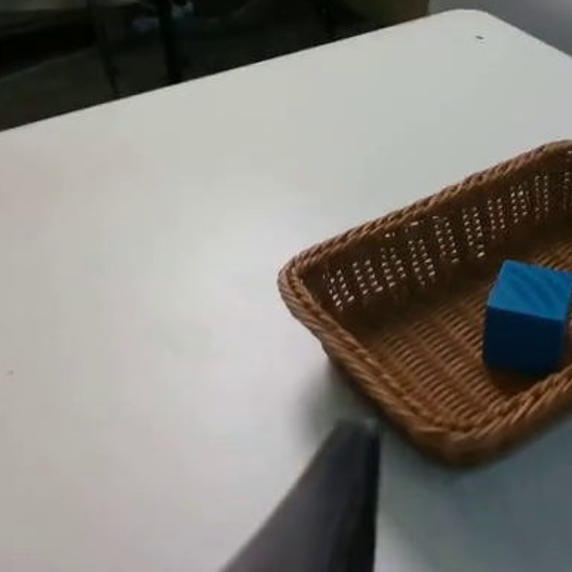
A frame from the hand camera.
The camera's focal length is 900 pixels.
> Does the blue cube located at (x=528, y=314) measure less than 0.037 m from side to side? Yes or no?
No
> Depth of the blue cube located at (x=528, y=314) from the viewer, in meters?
About 0.559 m
